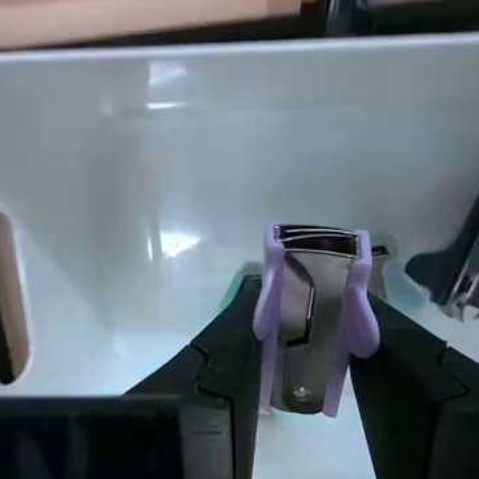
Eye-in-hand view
Looking at the image, the purple staple remover at pixel <316, 326> is positioned relative to the white bin at pixel <141, 151> in this vertical direction: down.
Horizontal move in the image needed to bring the white bin at pixel <141, 151> to the purple staple remover at pixel <316, 326>: right.
Pushing the purple staple remover at pixel <316, 326> to the white bin at pixel <141, 151> moves it, in depth from the camera, farther
